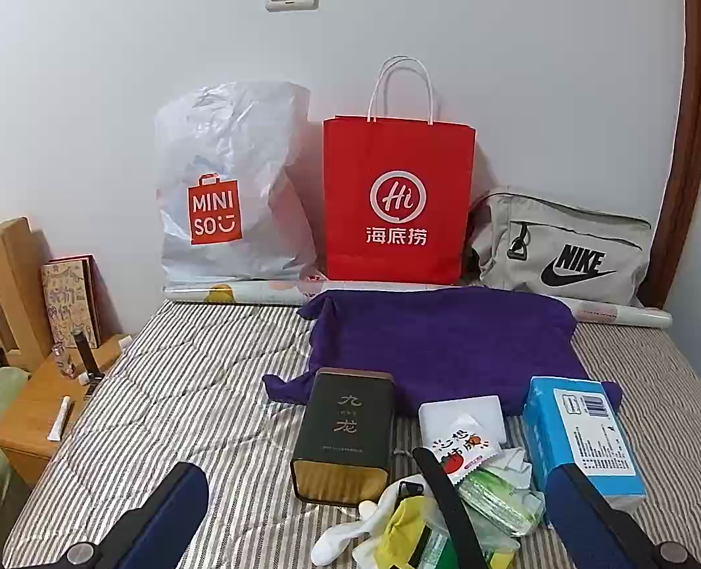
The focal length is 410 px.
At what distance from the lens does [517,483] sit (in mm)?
292

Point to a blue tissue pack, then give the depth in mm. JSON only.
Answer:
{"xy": [582, 441], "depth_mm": 302}

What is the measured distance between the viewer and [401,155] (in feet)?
1.917

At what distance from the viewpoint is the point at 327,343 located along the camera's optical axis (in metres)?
0.491

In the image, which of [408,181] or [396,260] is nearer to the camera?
[408,181]

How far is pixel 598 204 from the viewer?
2.320 ft

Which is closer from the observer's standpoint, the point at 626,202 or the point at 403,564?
the point at 403,564

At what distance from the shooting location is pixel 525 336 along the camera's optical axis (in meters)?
0.532

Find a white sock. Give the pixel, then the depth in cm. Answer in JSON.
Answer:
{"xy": [346, 536], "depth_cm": 25.4}

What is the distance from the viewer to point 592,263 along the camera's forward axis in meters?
0.593

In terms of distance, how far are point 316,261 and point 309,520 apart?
1.506 feet

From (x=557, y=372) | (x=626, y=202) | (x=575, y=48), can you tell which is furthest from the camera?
(x=626, y=202)

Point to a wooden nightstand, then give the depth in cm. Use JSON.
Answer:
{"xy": [43, 408], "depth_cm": 62.1}

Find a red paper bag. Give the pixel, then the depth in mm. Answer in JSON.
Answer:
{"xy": [398, 198], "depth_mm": 614}

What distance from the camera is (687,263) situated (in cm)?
64.6

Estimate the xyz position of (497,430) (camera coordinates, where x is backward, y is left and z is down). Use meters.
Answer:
(-0.347, -0.140, 0.136)

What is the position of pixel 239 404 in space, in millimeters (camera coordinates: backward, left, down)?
(-433, 128, 133)

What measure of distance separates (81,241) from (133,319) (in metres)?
0.229

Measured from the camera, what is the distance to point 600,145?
65.4cm

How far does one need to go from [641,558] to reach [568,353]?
1.573 feet

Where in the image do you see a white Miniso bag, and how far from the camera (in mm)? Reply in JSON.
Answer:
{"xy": [227, 191], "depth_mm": 561}

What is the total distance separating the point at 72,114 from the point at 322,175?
1.885 ft

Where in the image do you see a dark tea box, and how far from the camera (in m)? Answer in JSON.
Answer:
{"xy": [346, 434], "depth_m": 0.314}
